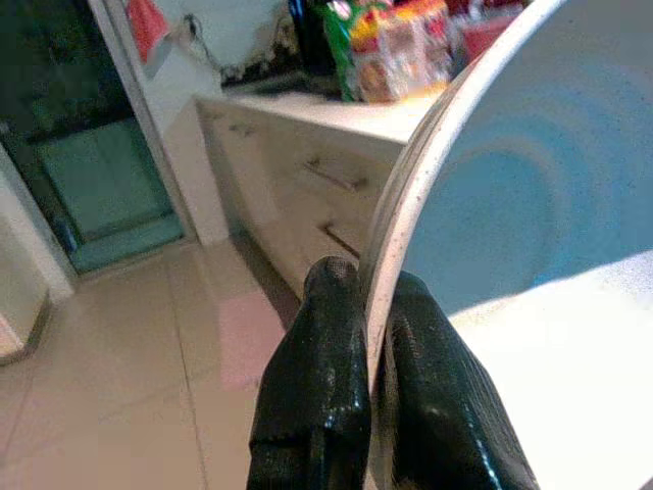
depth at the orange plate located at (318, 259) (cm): not in view
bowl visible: true
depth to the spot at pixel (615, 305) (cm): 15.0
